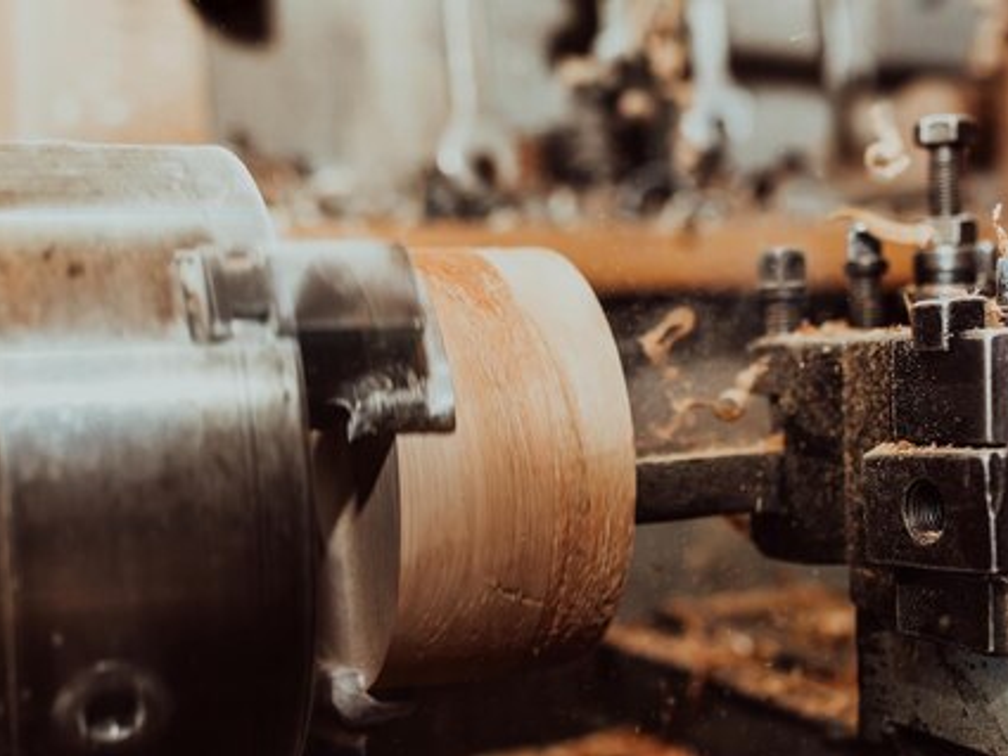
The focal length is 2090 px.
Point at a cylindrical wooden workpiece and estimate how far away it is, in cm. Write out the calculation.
Position in the image: (496, 482)
Endpoints: (449, 681), (553, 254)
Size in pixels = sqrt((553 - 449)**2 + (681 - 254)**2) = 439 px
True size ~ 10.0 cm
Distance from the camera = focal length * true size / size in pixels = 2090 * 10.0 / 439 = 47.6 cm
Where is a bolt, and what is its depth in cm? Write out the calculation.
Position in the image: (945, 157)
Endpoints: (945, 214), (947, 114)
Size in pixels = sqrt((947 - 945)**2 + (214 - 114)**2) = 100 px
True size ~ 2.6 cm
Distance from the camera = focal length * true size / size in pixels = 2090 * 2.6 / 100 = 54.3 cm
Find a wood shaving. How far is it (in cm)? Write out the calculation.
Position in the image: (715, 406)
Endpoints: (653, 434), (769, 363)
Size in pixels = sqrt((769 - 653)**2 + (434 - 363)**2) = 136 px
True size ~ 3.6 cm
Distance from the camera = focal length * true size / size in pixels = 2090 * 3.6 / 136 = 55.3 cm
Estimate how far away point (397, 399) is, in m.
0.433
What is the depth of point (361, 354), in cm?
43.2
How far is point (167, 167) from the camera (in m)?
0.445
